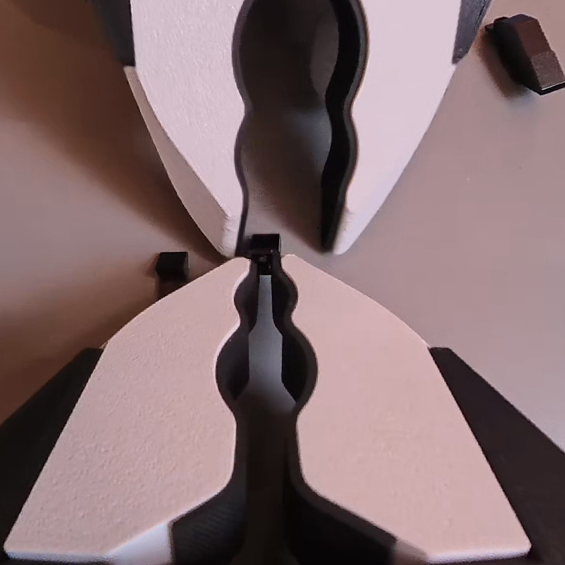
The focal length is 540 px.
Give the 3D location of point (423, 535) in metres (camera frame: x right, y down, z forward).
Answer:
(0.017, 0.031, 0.065)

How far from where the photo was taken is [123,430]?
0.08 m

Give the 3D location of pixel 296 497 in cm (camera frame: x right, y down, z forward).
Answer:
(0.2, 2.9, 7.1)

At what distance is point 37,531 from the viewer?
6.4 cm

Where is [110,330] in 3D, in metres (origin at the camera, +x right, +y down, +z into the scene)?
(-0.049, 0.014, 0.151)

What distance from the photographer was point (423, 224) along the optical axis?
16.2 cm

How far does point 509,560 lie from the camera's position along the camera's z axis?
63mm

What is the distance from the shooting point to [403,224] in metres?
0.16

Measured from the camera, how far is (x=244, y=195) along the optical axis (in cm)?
13.3

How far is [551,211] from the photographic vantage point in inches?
6.43

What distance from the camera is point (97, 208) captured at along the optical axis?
16.2cm

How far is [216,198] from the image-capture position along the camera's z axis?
0.432 ft
